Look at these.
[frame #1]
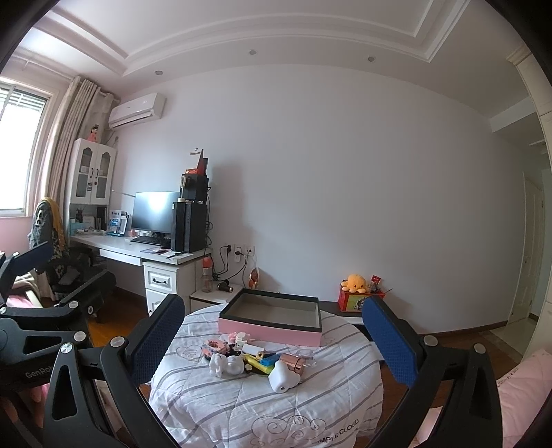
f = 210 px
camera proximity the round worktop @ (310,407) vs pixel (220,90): The round worktop @ (310,407).
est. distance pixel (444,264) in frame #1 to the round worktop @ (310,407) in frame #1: 1.92 meters.
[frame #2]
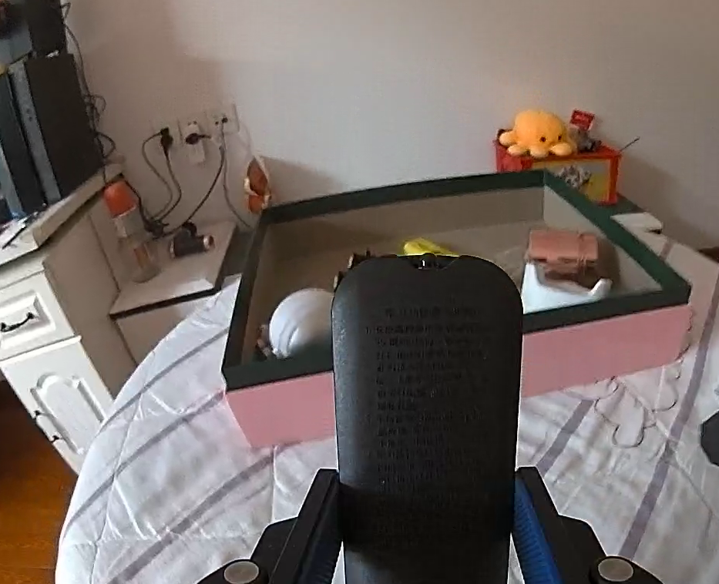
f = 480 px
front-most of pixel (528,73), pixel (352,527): Pixel (352,527).
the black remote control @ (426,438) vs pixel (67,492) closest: The black remote control @ (426,438).
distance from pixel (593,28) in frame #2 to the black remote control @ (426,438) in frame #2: 1.52 meters.
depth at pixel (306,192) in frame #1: 1.63 meters.
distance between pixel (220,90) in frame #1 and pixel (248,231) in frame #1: 1.43 meters.
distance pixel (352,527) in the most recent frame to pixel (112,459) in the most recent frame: 0.23 meters.
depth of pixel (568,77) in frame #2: 1.25 meters.
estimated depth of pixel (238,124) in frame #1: 1.69 meters.
